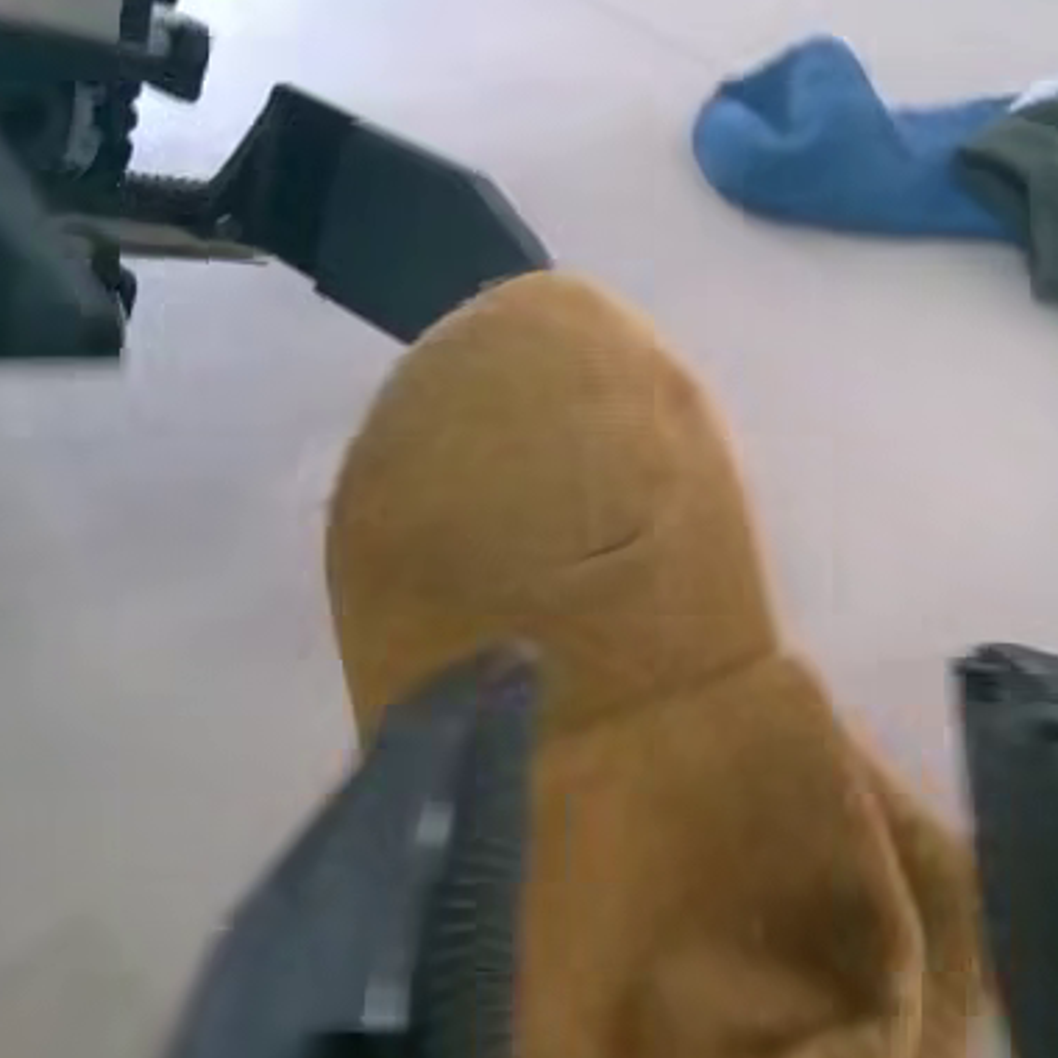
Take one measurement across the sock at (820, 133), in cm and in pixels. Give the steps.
Real size ≈ 8.4 cm
Endpoints: (697, 124), (958, 144)
Size in pixels = √((958 - 697)² + (144 - 124)²) = 262 px
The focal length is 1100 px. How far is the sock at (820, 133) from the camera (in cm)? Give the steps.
Distance = focal length · real size / size in pixels = 1100 · 8.4 / 262 = 35.3 cm
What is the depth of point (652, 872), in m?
0.144
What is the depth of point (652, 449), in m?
0.141
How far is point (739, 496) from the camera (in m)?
0.147
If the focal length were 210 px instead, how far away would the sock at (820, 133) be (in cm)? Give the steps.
Distance = focal length · real size / size in pixels = 210 · 8.4 / 262 = 6.7 cm
